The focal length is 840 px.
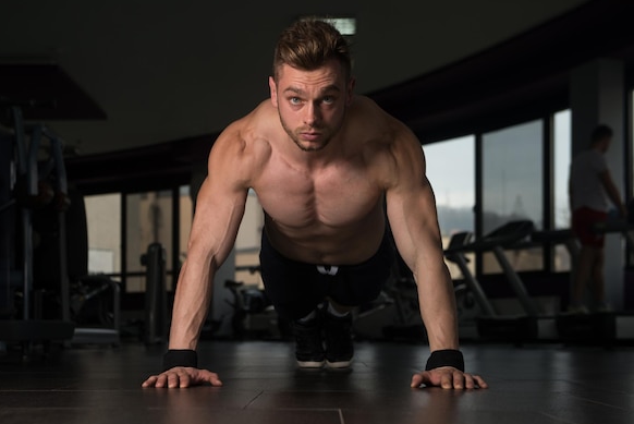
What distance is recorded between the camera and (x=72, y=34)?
689cm

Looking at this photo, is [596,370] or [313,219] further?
[596,370]

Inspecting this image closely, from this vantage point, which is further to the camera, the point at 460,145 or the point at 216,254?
the point at 460,145

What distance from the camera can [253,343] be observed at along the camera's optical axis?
7.34 meters

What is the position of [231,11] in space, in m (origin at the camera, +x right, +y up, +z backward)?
(-0.66, 1.54, -6.44)

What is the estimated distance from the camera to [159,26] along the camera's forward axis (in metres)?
6.72

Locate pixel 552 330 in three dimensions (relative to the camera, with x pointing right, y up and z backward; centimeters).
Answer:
(168, -85, -599)

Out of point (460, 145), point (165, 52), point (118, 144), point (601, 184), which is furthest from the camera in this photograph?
point (118, 144)

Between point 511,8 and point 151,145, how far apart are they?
6.46 m

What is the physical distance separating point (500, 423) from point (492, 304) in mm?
7350

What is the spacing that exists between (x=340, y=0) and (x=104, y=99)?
147 inches

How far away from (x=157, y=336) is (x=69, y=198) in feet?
9.45

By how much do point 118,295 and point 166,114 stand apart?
3456 mm

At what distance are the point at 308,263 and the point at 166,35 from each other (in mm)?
4973

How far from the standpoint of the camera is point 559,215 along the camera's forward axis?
7761mm

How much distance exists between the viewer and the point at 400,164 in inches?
74.5

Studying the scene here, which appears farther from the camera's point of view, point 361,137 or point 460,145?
point 460,145

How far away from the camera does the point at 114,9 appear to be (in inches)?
248

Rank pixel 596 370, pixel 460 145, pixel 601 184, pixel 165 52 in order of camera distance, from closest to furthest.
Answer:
1. pixel 596 370
2. pixel 601 184
3. pixel 165 52
4. pixel 460 145

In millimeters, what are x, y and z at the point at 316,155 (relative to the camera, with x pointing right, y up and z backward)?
(-1, 129, -1916)

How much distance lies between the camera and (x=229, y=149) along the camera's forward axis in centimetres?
191

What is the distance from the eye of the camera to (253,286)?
11.3 m

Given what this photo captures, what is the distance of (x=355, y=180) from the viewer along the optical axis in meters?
1.93
